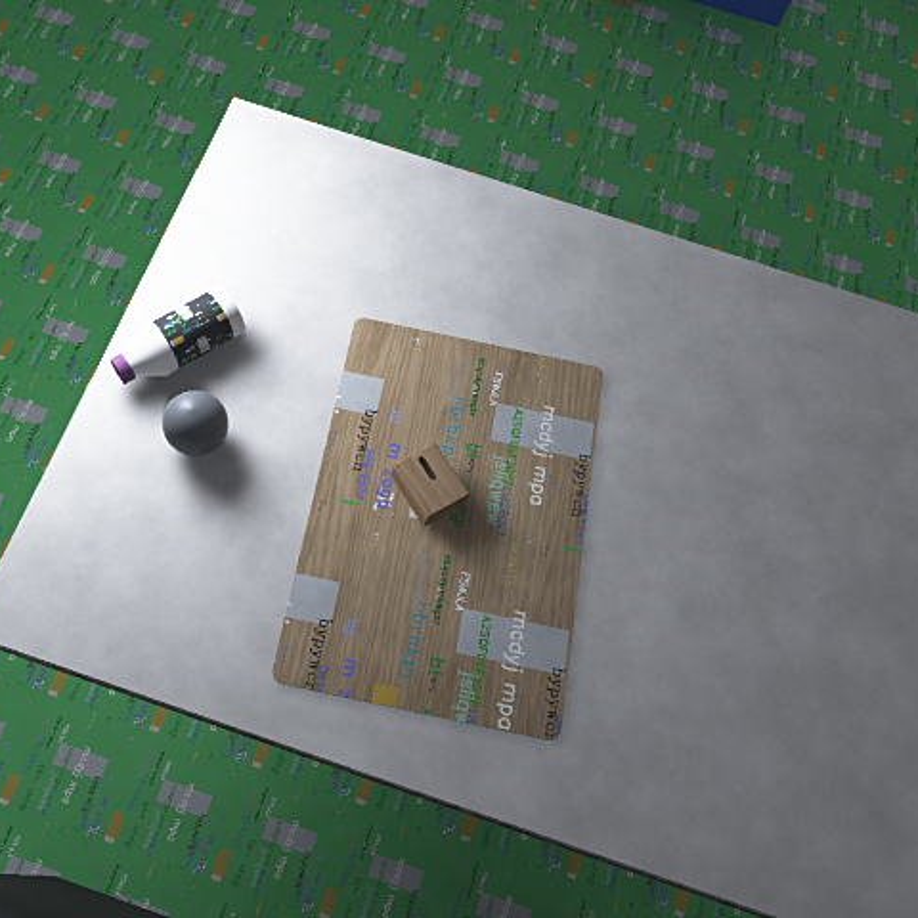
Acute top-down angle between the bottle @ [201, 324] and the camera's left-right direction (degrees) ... 37
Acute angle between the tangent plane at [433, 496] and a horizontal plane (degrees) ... 0
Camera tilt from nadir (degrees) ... 25
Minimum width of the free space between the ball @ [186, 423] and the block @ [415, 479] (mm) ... 172
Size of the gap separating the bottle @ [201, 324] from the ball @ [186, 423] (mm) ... 36
